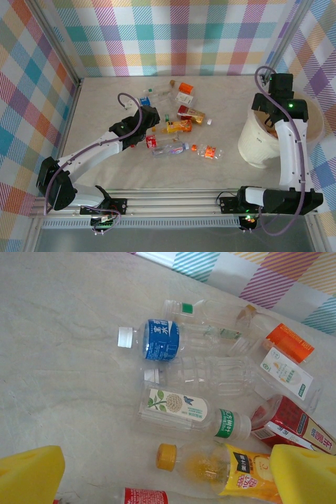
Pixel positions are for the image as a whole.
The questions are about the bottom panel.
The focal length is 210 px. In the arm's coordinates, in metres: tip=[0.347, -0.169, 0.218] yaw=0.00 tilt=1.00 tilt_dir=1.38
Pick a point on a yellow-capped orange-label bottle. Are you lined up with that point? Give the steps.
Yellow-capped orange-label bottle: at (220, 464)
Spot straight below the gripper: (121, 481)
Offset right in the picture ≈ 0.108 m
Offset up in the picture ≈ 0.016 m
Picture right, in the arm's axes = (cos(yaw), sin(yaw)) = (cos(0.00), sin(0.00)) = (1.000, 0.000)
Picture up, in the arm's axes = (-sin(yaw), cos(yaw)) = (0.000, 1.000)
Move = offset right × picture right + offset up × picture up = 0.108 × (1.000, 0.000) + 0.016 × (0.000, 1.000) = (0.108, 0.016) m
Goal = tip + move = (0.347, -0.169) + (0.108, 0.016) = (0.455, -0.153) m
Distance to move = √(0.108² + 0.016²) = 0.109 m
Lined up (within 0.02 m)? 0.109 ≥ 0.02, so no
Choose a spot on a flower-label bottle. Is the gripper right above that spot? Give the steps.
Flower-label bottle: at (178, 404)
Spot straight below the gripper: (121, 481)
Offset right in the picture ≈ 0.056 m
Offset up in the picture ≈ 0.086 m
Picture right, in the arm's axes = (cos(yaw), sin(yaw)) = (cos(0.00), sin(0.00)) = (1.000, 0.000)
Picture up, in the arm's axes = (-sin(yaw), cos(yaw)) = (0.000, 1.000)
Move = offset right × picture right + offset up × picture up = 0.056 × (1.000, 0.000) + 0.086 × (0.000, 1.000) = (0.056, 0.086) m
Goal = tip + move = (0.347, -0.169) + (0.056, 0.086) = (0.403, -0.083) m
Distance to move = √(0.056² + 0.086²) = 0.103 m
Lined up (within 0.02 m)? 0.103 ≥ 0.02, so no
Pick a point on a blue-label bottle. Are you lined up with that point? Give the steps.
Blue-label bottle: at (160, 339)
Spot straight below the gripper: (121, 481)
Offset right in the picture ≈ 0.031 m
Offset up in the picture ≈ 0.182 m
Picture right, in the arm's axes = (cos(yaw), sin(yaw)) = (cos(0.00), sin(0.00)) = (1.000, 0.000)
Picture up, in the arm's axes = (-sin(yaw), cos(yaw)) = (0.000, 1.000)
Move = offset right × picture right + offset up × picture up = 0.031 × (1.000, 0.000) + 0.182 × (0.000, 1.000) = (0.031, 0.182) m
Goal = tip + move = (0.347, -0.169) + (0.031, 0.182) = (0.378, 0.013) m
Distance to move = √(0.031² + 0.182²) = 0.185 m
Lined up (within 0.02 m)? 0.185 ≥ 0.02, so no
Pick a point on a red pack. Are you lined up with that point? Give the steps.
Red pack: at (289, 420)
Spot straight below the gripper: (121, 481)
Offset right in the picture ≈ 0.212 m
Offset up in the picture ≈ 0.074 m
Picture right, in the arm's axes = (cos(yaw), sin(yaw)) = (cos(0.00), sin(0.00)) = (1.000, 0.000)
Picture up, in the arm's axes = (-sin(yaw), cos(yaw)) = (0.000, 1.000)
Move = offset right × picture right + offset up × picture up = 0.212 × (1.000, 0.000) + 0.074 × (0.000, 1.000) = (0.212, 0.074) m
Goal = tip + move = (0.347, -0.169) + (0.212, 0.074) = (0.559, -0.095) m
Distance to move = √(0.212² + 0.074²) = 0.225 m
Lined up (within 0.02 m)? 0.225 ≥ 0.02, so no
